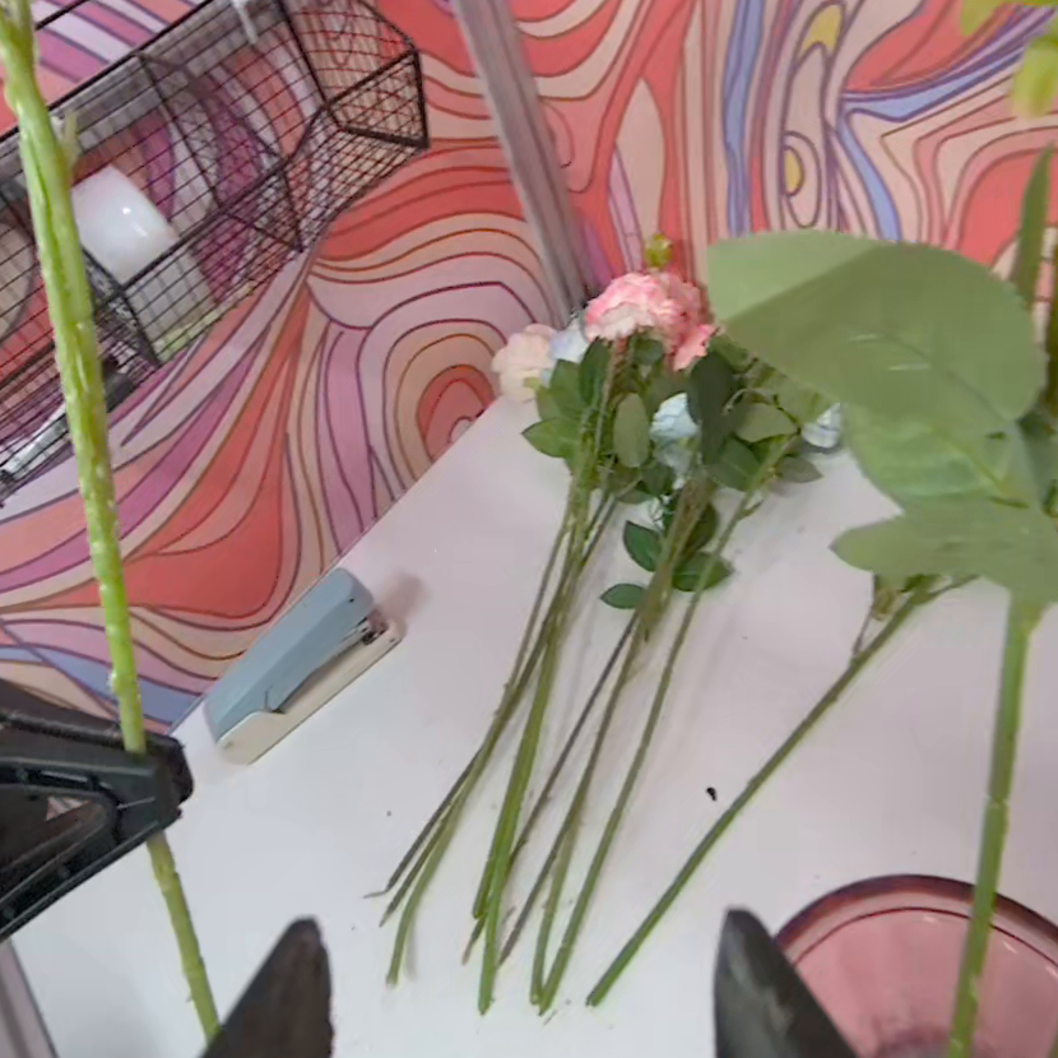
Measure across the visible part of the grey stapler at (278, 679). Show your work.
Actual size: about 14.3 cm
Opposite edges: (213, 736), (372, 599)
Size in pixels = sqrt((372 - 213)^2 + (736 - 599)^2) = 210 px
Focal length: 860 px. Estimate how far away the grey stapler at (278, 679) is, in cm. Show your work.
Depth = focal length * actual size / size in pixels = 860 * 14.3 / 210 = 58.6 cm
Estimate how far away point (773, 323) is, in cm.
16.8
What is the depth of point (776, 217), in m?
0.72
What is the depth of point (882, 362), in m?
0.17
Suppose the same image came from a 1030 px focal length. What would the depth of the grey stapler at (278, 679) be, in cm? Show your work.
Depth = focal length * actual size / size in pixels = 1030 * 14.3 / 210 = 70.1 cm
